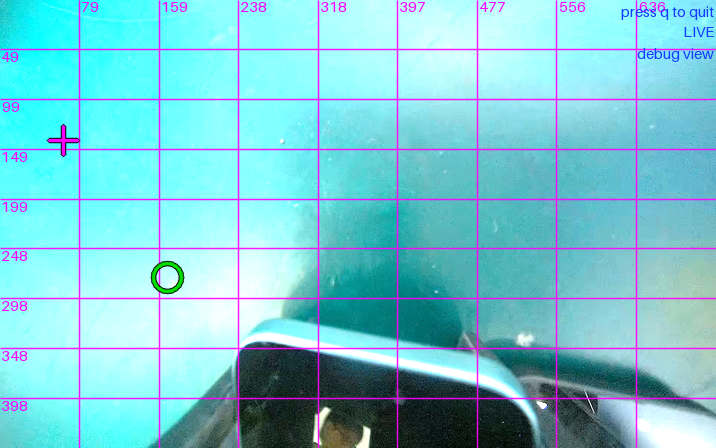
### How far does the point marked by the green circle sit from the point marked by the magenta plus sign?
My estimate is 8.6 cm.

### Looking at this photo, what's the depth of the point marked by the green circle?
About 11.5 cm.

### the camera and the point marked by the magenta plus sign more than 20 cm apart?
no

